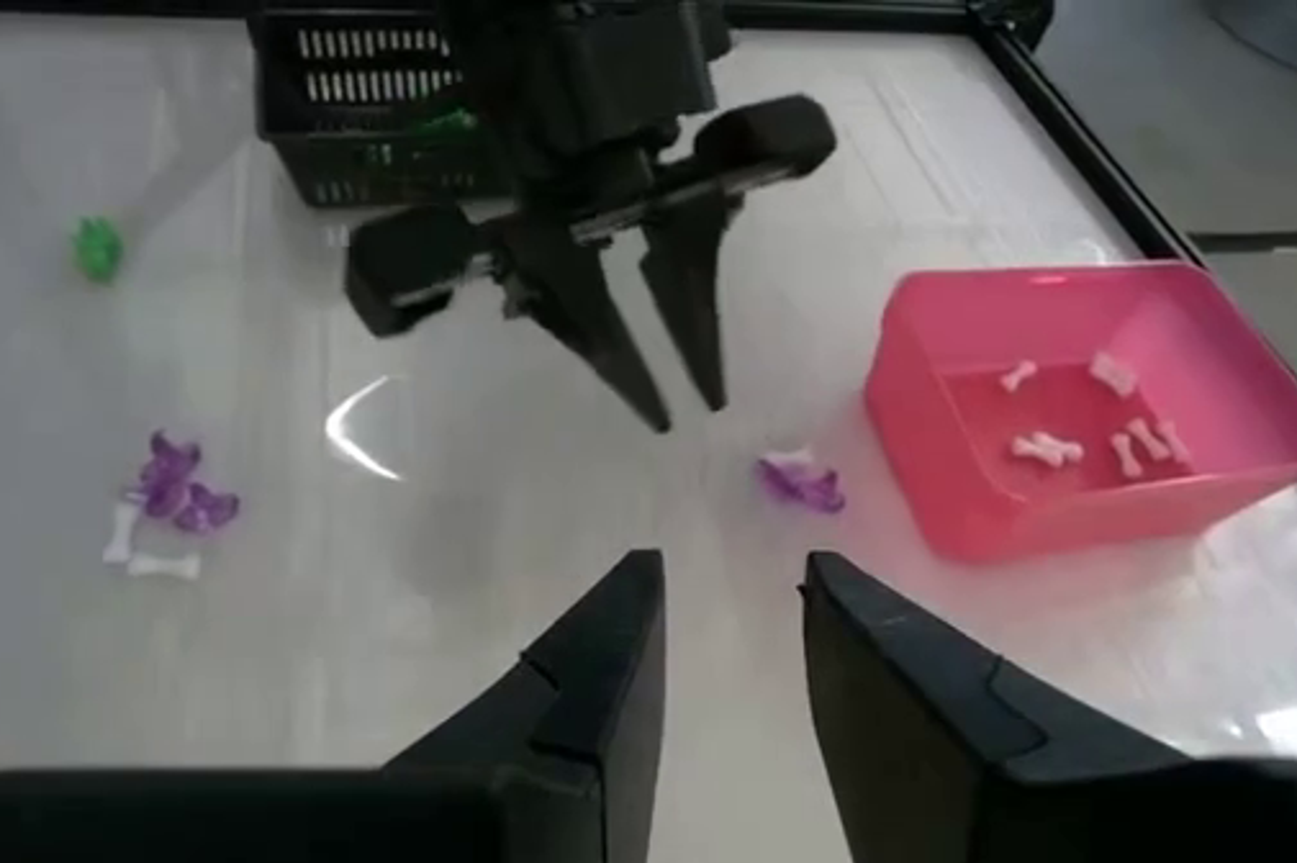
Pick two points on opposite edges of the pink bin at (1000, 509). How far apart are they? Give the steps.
Physical size ≈ 19.4 cm
Edge pixels: (877, 427), (1287, 371)
Apparent size = sqrt((1287 - 877)^2 + (427 - 371)^2) = 414 px
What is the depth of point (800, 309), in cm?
45.6
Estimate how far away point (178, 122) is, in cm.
46.3
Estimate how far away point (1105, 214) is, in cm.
56.0
